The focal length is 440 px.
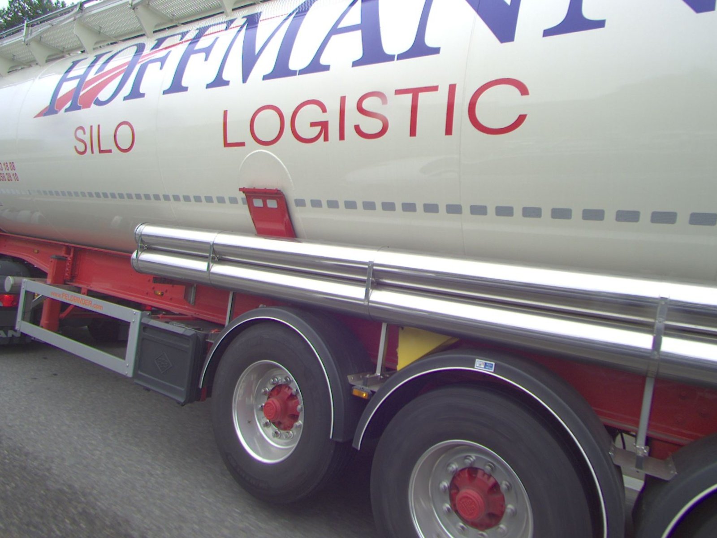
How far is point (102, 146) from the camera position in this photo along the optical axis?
12.9ft

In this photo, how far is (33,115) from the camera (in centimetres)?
463

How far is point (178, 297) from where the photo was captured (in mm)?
4068

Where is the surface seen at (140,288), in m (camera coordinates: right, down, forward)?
(-2.10, 0.19, 4.36)

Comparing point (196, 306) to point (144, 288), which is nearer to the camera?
point (196, 306)

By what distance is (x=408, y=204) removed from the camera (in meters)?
2.35

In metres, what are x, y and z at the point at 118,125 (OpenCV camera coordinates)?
(-1.98, -1.14, 3.76)

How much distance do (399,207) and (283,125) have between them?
98 cm

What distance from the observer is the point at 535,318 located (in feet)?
12.1

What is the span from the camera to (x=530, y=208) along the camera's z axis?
6.51 ft

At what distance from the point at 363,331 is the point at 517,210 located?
1.27m

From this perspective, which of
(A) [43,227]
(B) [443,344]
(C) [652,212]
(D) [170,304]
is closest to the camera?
(C) [652,212]

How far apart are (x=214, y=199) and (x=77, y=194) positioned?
2.02 metres

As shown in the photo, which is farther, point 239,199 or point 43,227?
point 43,227

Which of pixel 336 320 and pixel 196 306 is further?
pixel 196 306

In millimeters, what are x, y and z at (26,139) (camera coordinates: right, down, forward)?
(-3423, -1282, 4728)

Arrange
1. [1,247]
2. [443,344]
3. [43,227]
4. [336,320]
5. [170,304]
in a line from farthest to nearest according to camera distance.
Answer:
[1,247], [43,227], [170,304], [336,320], [443,344]

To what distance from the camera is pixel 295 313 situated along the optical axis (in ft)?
10.7

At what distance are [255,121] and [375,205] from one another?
107 centimetres

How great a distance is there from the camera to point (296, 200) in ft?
9.19

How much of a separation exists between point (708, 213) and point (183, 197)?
3303mm

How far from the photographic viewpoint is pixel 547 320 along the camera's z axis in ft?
12.0

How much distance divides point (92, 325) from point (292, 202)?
2875 millimetres
